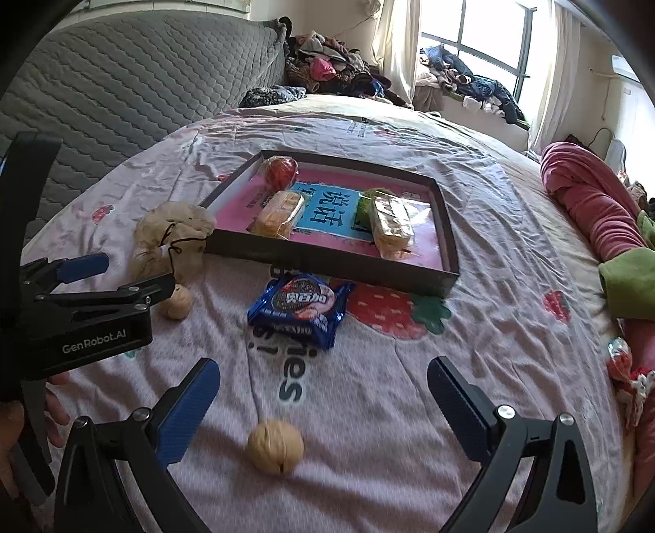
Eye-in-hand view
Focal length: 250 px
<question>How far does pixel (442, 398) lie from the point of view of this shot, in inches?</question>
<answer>3.7 inches or so.</answer>
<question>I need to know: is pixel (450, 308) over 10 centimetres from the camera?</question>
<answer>yep</answer>
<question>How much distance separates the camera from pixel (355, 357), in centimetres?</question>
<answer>Estimated at 18.9 centimetres.</answer>
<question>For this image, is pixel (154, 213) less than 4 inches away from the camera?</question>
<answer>nope</answer>
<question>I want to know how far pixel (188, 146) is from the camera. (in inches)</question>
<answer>Roughly 18.7 inches.</answer>
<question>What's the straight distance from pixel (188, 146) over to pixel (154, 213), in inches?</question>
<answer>It comes to 16.1 inches.</answer>
